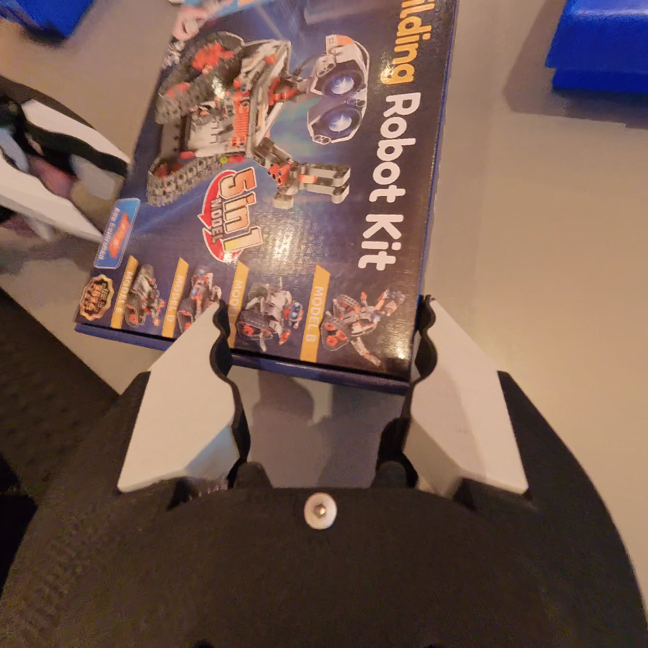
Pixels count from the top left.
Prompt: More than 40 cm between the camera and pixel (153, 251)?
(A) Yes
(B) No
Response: (B) No

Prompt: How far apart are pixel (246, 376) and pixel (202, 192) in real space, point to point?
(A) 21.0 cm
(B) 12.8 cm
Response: (B) 12.8 cm

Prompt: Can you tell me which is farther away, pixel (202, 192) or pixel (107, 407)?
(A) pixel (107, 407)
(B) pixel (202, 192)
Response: (A) pixel (107, 407)

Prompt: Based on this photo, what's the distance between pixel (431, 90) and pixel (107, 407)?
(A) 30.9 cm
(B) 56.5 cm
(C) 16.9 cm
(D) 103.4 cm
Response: (A) 30.9 cm

